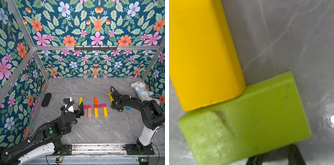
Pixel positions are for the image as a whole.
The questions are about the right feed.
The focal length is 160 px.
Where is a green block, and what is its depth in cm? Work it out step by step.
Location: (245, 121)
Edge pixels: (187, 145), (302, 103)
Span in pixels = √((302 - 187)² + (145 - 103)²) = 122 px
True span ≈ 5.9 cm
Distance from the camera = focal length · true span / span in pixels = 160 · 5.9 / 122 = 7.7 cm
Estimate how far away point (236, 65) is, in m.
0.079
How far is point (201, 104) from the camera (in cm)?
7.6
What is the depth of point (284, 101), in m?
0.075
